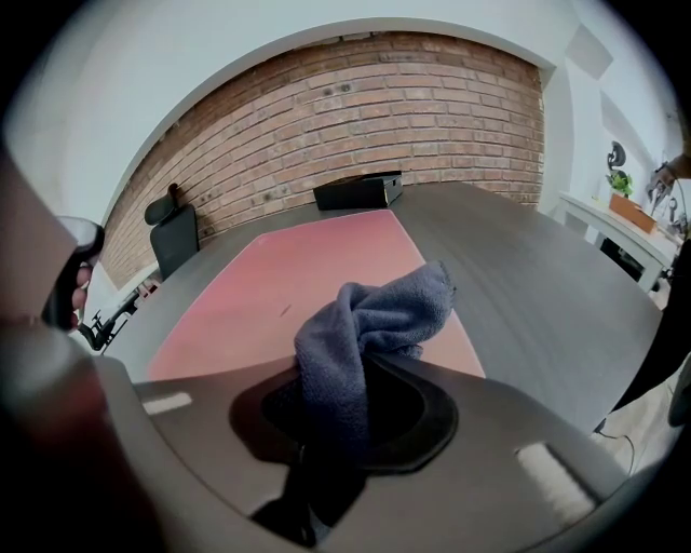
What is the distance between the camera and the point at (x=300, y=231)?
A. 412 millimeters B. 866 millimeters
A
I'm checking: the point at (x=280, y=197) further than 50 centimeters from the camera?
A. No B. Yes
B
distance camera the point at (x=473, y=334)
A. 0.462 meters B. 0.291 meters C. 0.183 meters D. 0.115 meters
D
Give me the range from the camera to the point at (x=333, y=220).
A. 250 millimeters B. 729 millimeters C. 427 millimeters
C
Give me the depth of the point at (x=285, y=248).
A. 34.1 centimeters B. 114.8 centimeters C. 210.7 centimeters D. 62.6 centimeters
A
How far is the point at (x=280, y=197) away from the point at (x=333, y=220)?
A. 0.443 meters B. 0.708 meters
A
